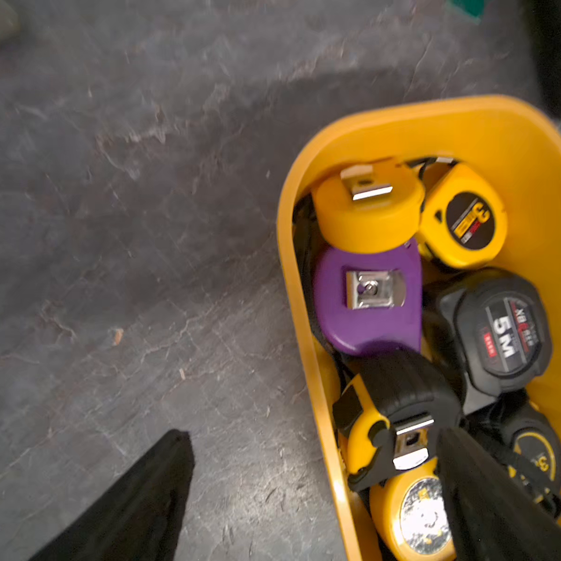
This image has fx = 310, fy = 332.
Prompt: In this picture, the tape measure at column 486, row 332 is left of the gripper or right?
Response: From what I can see, right.

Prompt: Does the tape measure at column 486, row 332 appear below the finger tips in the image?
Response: No.

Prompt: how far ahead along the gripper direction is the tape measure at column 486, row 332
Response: Looks like 0.085 metres.

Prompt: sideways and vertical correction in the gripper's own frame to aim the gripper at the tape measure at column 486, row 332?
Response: Go 0.104 metres to the right and 0.021 metres down.

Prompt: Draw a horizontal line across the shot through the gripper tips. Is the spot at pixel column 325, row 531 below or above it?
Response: In the shot, the spot at pixel column 325, row 531 is below the gripper tips.

